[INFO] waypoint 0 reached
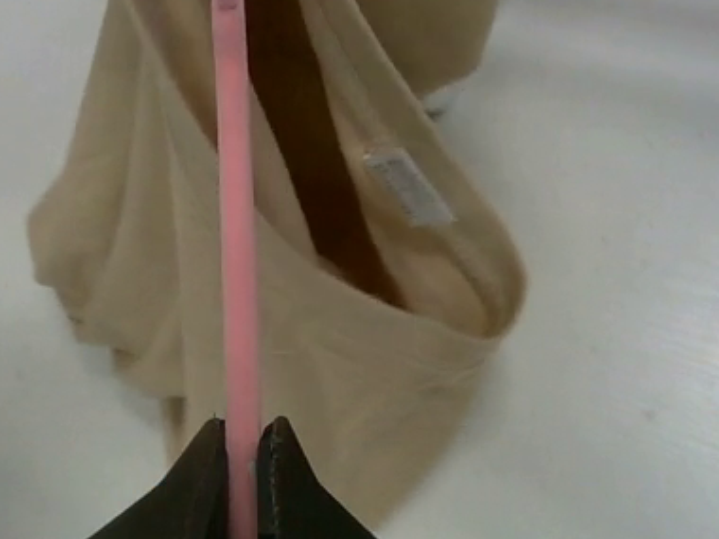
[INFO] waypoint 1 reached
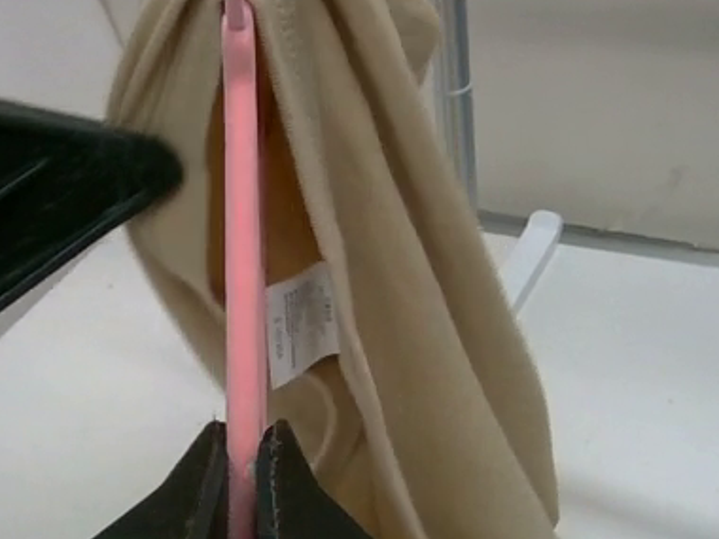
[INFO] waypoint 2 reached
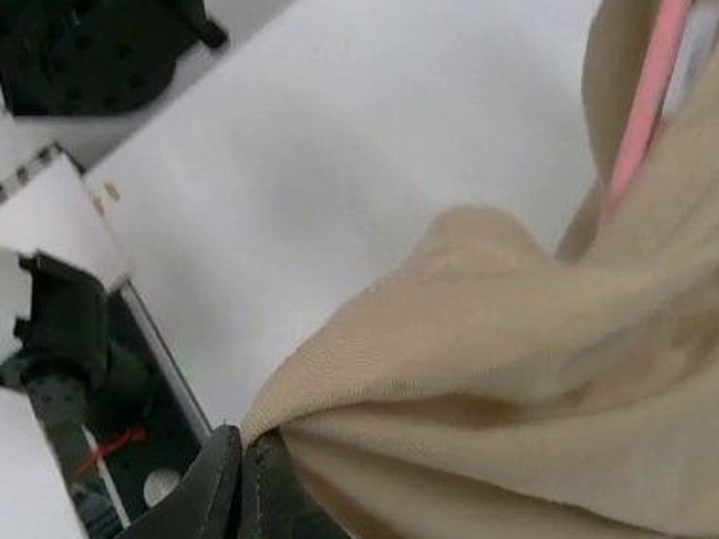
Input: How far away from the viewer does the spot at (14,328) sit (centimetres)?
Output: 41.2cm
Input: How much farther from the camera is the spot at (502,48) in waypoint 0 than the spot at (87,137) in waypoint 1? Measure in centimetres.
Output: 21.7cm
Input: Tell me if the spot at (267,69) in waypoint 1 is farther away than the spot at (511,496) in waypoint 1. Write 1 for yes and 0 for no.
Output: 0
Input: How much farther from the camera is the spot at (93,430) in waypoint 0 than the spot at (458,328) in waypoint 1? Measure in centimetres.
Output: 16.1cm
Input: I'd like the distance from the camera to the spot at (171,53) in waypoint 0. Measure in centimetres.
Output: 18.6cm
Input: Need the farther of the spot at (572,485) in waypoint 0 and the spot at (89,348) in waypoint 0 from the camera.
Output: the spot at (89,348) in waypoint 0
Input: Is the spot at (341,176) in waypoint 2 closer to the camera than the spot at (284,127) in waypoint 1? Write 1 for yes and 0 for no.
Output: 0
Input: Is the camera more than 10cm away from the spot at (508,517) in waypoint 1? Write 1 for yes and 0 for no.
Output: 1
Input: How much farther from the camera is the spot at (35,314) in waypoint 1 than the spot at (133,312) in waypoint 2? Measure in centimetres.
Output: 22.4cm
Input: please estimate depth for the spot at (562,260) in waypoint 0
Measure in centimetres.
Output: 36.0cm
